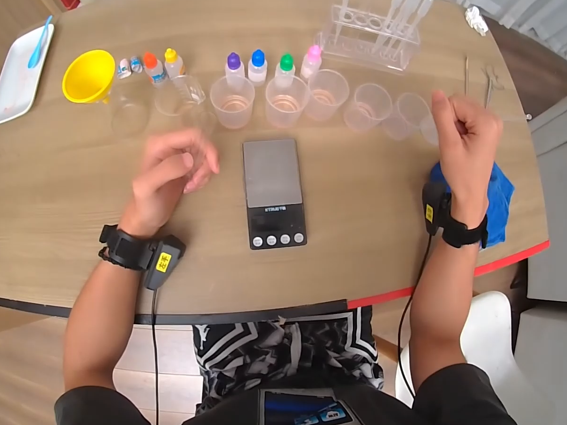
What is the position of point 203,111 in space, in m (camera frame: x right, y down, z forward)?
(-0.112, -0.140, 0.376)

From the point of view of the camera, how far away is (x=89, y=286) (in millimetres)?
277

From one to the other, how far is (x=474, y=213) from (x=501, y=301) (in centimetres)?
70.4

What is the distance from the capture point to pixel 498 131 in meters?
0.217

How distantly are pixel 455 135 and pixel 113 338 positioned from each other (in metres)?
0.425

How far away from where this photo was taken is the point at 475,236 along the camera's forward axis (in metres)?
0.277

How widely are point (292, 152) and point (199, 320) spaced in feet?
0.816

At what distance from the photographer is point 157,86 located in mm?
372

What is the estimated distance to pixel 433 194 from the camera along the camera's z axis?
0.322 meters

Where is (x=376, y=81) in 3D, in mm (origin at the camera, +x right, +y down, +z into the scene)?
(161, -219, 440)

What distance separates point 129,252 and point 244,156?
0.182m

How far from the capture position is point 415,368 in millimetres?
349

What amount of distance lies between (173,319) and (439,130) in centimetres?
38.2

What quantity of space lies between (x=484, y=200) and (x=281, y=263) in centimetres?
25.5

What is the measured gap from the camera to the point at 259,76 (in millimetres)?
358

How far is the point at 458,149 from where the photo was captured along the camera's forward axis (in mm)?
238

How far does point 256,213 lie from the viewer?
13.96 inches

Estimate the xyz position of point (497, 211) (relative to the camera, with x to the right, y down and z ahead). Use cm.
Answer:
(35.0, 0.5, 38.0)
